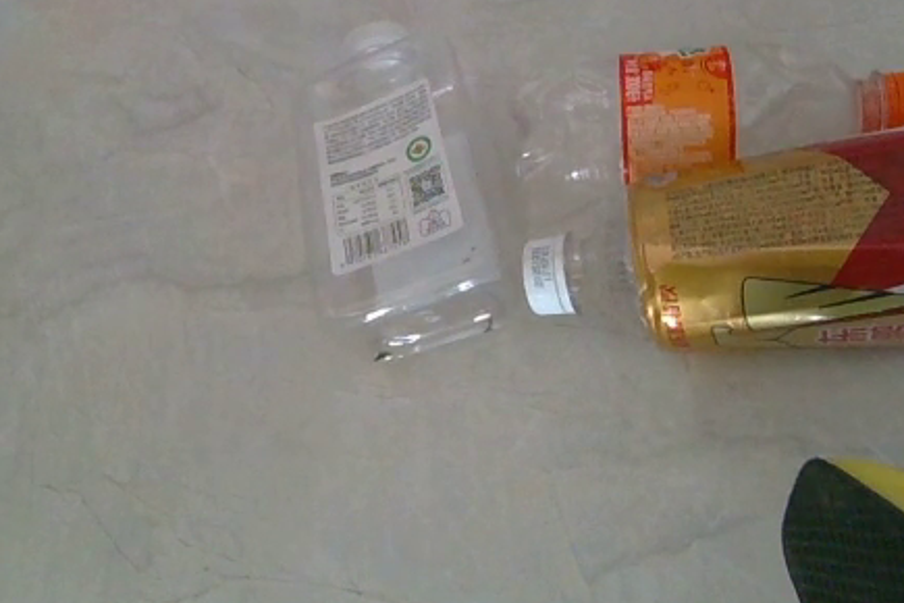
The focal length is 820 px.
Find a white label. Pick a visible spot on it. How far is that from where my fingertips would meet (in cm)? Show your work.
Where the fingertips would meet: at (381, 508), depth ~ 9.3 cm
White label: at (389, 196), depth ~ 35.3 cm
Forward = object depth - fingertip depth = 35.3 - 9.3 = 26.0 cm
Right of the fingertips ~ 0.8 cm
Down from the fingertips ~ -3.7 cm
Total distance = sqrt(forward**2 + right**2 + down**2) = sqrt(26.0**2 + 0.8**2 + (-3.7)**2) = 26.3 cm
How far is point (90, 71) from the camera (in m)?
0.586
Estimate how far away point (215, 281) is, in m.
0.441
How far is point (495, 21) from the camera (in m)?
0.442
